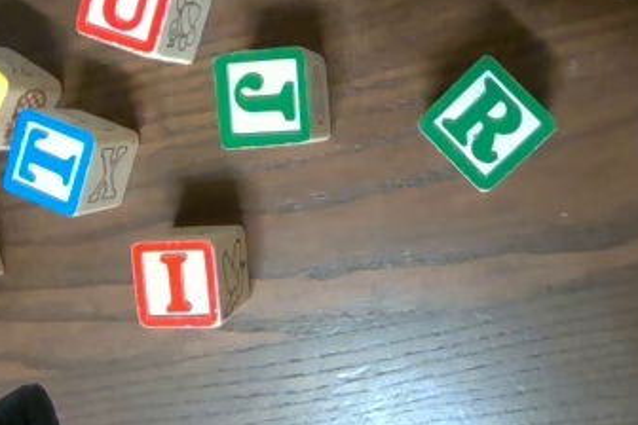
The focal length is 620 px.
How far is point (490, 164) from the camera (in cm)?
18.2
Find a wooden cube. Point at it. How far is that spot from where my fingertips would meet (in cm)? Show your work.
Where the fingertips would meet: at (347, 419), depth ≈ 9.5 cm
Wooden cube: at (192, 264), depth ≈ 20.3 cm
Ahead = object depth - fingertip depth = 20.3 - 9.5 = 10.8 cm
Right of the fingertips ≈ -5.1 cm
Down from the fingertips ≈ -1.1 cm
Distance = sqrt(ahead^2 + right^2 + down^2) = sqrt(10.8^2 + (-5.1)^2 + (-1.1)^2) = 12.0 cm
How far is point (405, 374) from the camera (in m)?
0.226
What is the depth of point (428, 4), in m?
0.210
